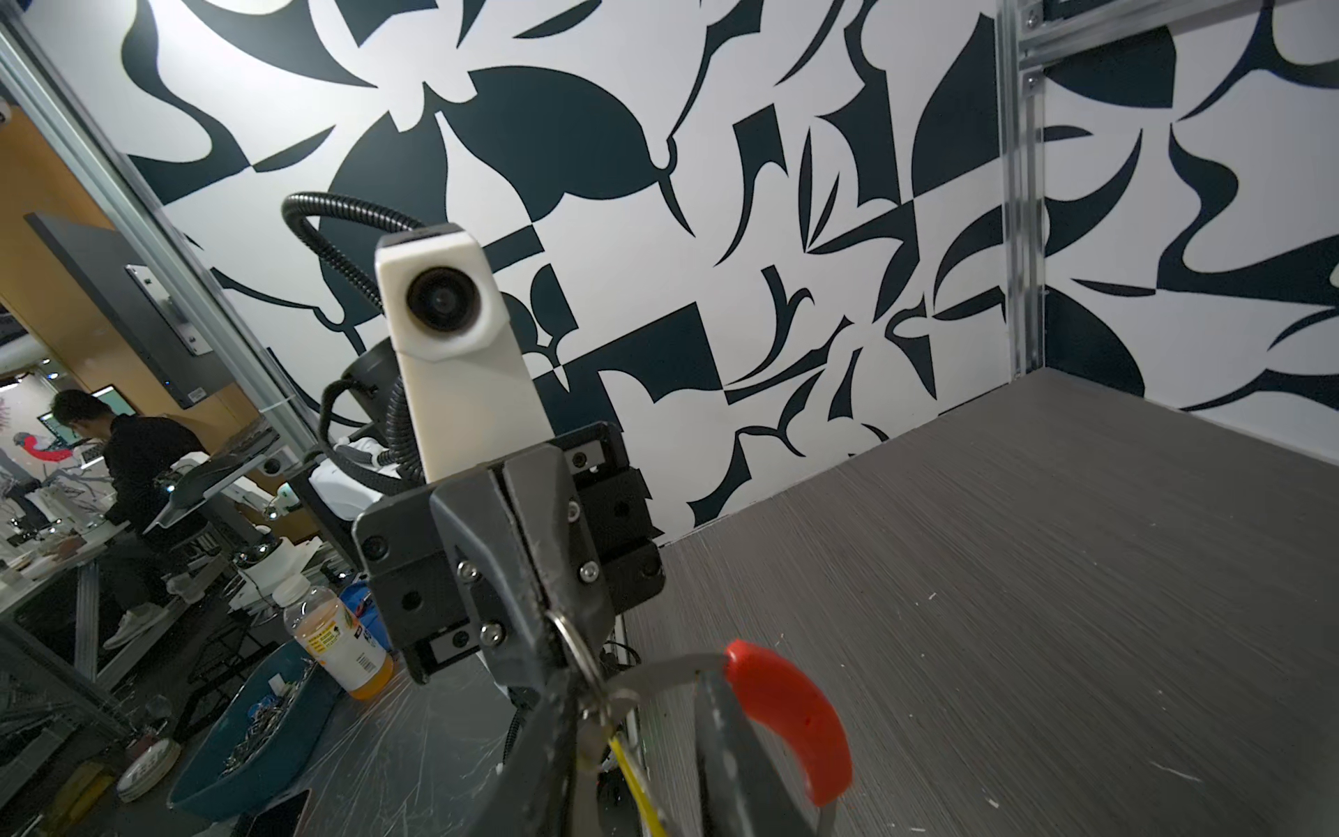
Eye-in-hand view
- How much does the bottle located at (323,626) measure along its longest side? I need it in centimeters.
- 20.2 cm
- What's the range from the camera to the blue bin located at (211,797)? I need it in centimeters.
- 57.1 cm
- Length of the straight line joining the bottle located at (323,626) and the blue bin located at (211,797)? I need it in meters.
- 0.204 m
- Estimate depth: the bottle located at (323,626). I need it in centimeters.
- 64.3 cm
